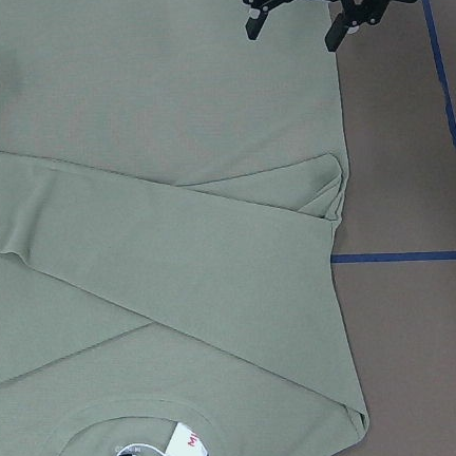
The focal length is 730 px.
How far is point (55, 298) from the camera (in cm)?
80.5
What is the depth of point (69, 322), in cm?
80.0
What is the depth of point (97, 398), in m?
0.766
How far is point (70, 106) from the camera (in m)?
0.915
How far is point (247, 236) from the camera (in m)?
0.845
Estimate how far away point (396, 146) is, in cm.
91.6
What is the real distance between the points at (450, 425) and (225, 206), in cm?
33.7
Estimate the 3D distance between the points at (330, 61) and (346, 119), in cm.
8.7
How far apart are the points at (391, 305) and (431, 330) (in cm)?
5.1
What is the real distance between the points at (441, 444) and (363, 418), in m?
0.085
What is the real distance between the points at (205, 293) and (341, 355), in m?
0.161
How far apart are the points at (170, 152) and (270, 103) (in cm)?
14.6
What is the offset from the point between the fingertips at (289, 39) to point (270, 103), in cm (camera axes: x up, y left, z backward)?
-5.3, 0.2, -16.2
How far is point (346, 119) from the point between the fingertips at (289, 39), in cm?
19.7
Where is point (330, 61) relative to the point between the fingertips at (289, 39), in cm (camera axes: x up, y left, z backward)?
0.5, -8.0, -19.1
